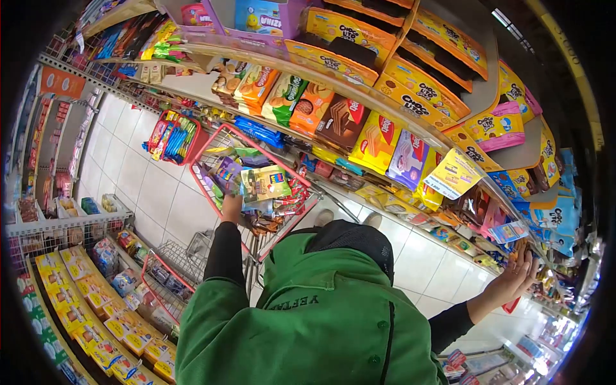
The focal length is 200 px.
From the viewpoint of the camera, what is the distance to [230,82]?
36.4 centimetres

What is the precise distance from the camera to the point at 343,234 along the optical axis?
388 mm

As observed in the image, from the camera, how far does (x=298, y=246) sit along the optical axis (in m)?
0.41

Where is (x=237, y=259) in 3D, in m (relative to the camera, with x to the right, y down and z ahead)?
(-0.145, 0.132, 0.371)

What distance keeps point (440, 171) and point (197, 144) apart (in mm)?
1175

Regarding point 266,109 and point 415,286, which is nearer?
point 266,109

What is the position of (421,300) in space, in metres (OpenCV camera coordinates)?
(0.841, 0.781, 1.125)

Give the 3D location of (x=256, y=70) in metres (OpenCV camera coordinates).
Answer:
(-0.115, -0.277, 0.365)

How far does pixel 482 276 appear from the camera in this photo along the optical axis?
1.14m

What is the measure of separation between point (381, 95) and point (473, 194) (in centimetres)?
30.7

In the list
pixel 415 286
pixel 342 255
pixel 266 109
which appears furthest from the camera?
pixel 415 286

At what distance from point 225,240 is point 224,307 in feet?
0.63

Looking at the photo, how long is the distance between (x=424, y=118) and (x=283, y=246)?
374 millimetres

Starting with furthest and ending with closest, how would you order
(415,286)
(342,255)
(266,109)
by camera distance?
(415,286) > (266,109) > (342,255)

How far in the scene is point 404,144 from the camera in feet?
1.30

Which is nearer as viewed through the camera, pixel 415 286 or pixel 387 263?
pixel 387 263

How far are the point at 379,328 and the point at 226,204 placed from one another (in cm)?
45.5

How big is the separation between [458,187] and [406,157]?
176mm

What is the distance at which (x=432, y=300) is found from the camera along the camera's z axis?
1.12 m

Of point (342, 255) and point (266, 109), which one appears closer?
point (342, 255)

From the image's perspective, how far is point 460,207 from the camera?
317 mm

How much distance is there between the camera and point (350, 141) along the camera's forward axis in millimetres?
380

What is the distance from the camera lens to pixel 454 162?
217mm
